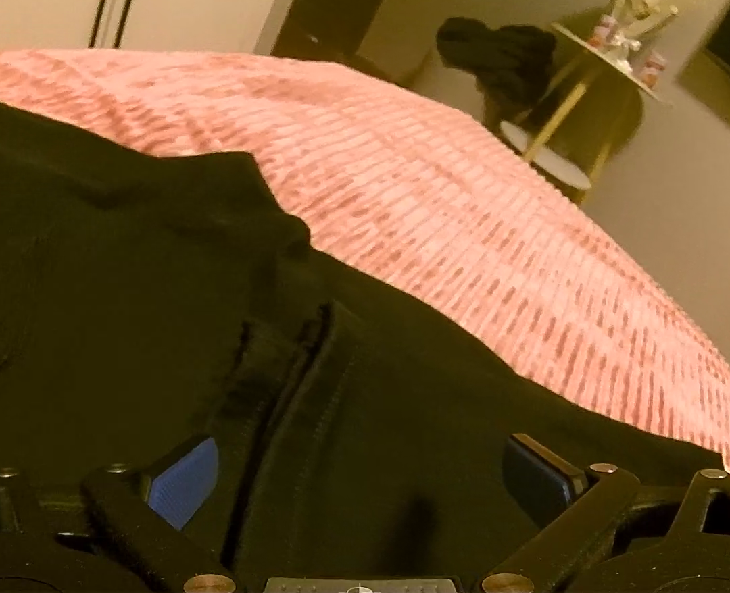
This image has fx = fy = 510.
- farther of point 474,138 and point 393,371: point 474,138
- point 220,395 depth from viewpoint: 190 millimetres
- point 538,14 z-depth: 1773 millimetres
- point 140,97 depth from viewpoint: 335 millimetres
